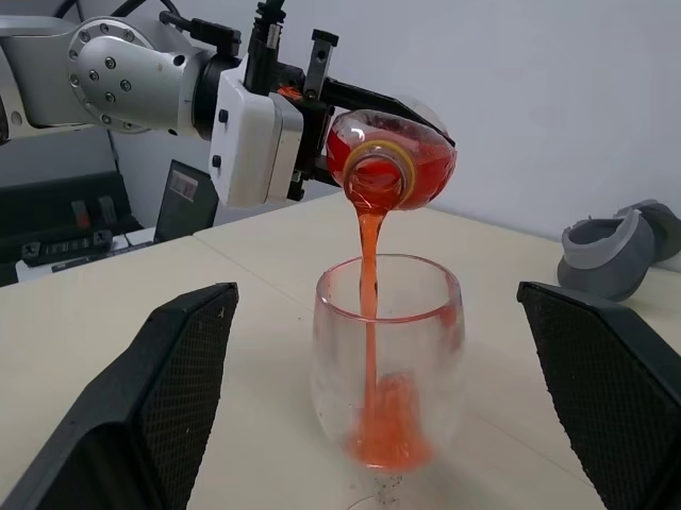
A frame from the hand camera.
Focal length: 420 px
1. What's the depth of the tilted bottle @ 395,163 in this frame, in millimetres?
171
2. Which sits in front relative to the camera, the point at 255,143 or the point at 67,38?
point at 255,143
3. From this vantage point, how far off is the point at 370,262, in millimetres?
173
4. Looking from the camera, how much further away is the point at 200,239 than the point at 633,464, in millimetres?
633
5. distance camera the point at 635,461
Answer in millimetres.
64
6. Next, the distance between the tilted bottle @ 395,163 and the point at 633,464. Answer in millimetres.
130
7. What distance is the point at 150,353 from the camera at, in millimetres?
65
